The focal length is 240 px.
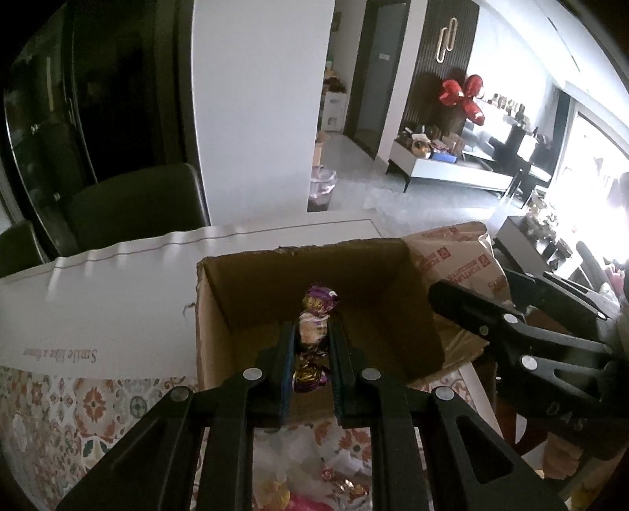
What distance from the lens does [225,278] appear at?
225 mm

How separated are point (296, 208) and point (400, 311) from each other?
1.267 metres

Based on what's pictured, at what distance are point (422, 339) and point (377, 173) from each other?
2.353 metres

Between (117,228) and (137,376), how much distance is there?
0.353 meters

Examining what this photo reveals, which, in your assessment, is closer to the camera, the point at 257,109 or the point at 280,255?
the point at 280,255

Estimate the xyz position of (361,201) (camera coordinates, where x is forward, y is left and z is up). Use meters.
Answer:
(1.904, -0.406, 0.542)

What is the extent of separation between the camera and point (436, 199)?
214.0 centimetres

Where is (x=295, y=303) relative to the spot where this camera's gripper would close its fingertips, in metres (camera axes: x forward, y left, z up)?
(0.160, 0.019, -0.009)

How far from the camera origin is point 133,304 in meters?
0.321

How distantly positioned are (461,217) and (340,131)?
2089 mm

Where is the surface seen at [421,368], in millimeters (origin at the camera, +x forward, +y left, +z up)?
(262, -137, -127)

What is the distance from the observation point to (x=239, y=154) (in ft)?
3.548

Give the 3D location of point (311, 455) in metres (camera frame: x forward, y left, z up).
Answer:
(0.224, 0.001, -0.225)

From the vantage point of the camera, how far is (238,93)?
2.734ft

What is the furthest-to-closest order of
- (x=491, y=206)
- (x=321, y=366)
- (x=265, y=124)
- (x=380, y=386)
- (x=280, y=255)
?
(x=491, y=206)
(x=265, y=124)
(x=280, y=255)
(x=321, y=366)
(x=380, y=386)

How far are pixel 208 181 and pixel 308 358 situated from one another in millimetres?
1257

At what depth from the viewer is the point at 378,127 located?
237.2 centimetres

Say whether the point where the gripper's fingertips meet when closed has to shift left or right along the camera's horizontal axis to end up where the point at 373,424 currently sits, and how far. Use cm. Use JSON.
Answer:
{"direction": "right", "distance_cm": 2.0}

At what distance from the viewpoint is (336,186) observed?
6.616 feet

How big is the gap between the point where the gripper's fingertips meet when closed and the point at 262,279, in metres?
0.123

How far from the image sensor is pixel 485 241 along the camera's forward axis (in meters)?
0.121

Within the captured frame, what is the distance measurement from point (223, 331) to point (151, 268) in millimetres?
242

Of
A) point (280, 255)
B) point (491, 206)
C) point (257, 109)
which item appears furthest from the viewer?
point (491, 206)

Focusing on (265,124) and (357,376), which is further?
(265,124)

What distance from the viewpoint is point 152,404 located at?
0.759ft

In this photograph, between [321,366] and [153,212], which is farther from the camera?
[153,212]

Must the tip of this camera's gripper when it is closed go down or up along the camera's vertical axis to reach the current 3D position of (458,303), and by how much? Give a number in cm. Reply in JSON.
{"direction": "up", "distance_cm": 1.7}
